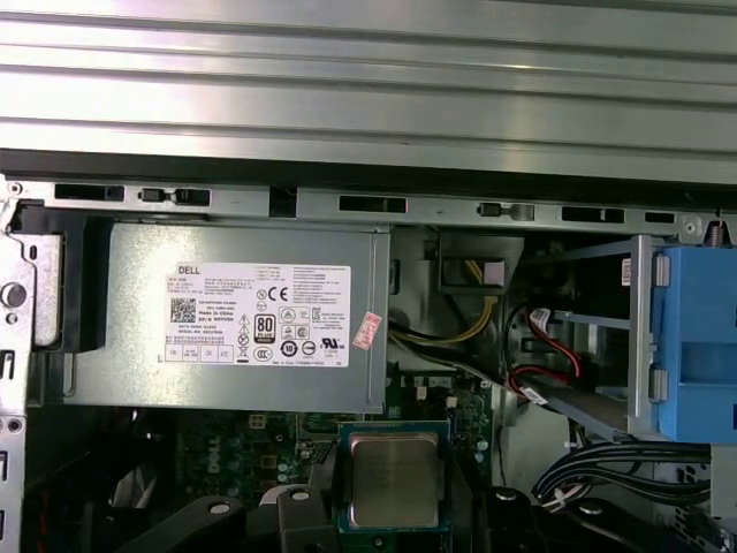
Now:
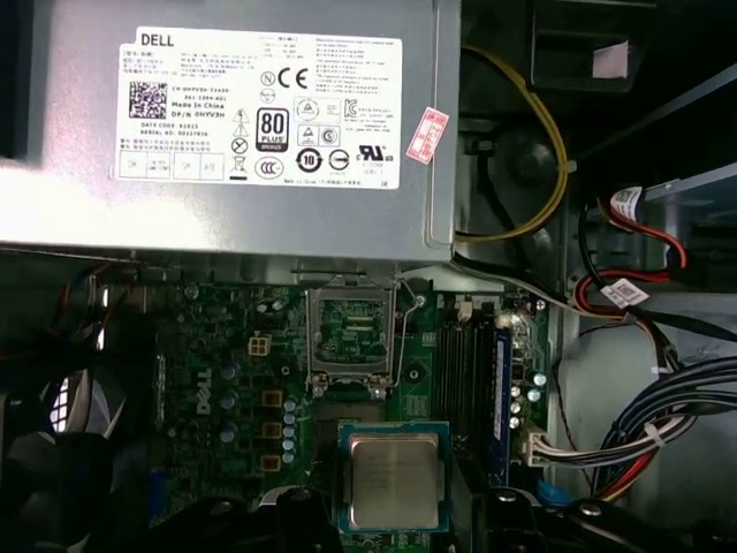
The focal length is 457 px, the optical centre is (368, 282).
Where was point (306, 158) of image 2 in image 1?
[287, 347]
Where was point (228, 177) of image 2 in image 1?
[236, 361]
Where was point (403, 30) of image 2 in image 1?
[351, 260]
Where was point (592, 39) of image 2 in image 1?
[481, 257]
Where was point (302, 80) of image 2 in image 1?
[284, 295]
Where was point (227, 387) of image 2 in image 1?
[232, 452]
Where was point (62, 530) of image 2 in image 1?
out of view
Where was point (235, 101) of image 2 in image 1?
[240, 310]
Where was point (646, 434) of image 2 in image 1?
[555, 498]
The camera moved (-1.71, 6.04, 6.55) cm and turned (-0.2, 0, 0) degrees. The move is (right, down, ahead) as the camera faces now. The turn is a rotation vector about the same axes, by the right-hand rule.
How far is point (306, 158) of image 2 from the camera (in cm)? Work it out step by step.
Match in image 1: (287, 347)
Lens distortion: small
Corrected for the turn = (287, 347) rotated by (0.2, 0, 0) degrees = (287, 345)
Parallax in y = 345 - 158 = 187 px
Pixels from centre = 345 - 282 = 63 px
Depth = (focal length * move down - pixels from centre * move ahead) / parallax = (457 * 6.04 - 63 * 6.55) / 187 = (2760.28 - 412.65) / 187 = 2347.63 / 187 = 12.6 cm
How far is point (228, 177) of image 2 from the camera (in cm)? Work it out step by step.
Match in image 1: (236, 361)
Lens distortion: small
Corrected for the turn = (236, 361) rotated by (0.2, 0, 0) degrees = (236, 359)
Parallax in y = 359 - 177 = 182 px
Pixels from centre = 359 - 282 = 77 px
Depth = (focal length * move down - pixels from centre * move ahead) / parallax = (457 * 6.04 - 77 * 6.55) / 182 = (2760.28 - 504.35) / 182 = 2255.93 / 182 = 12.4 cm
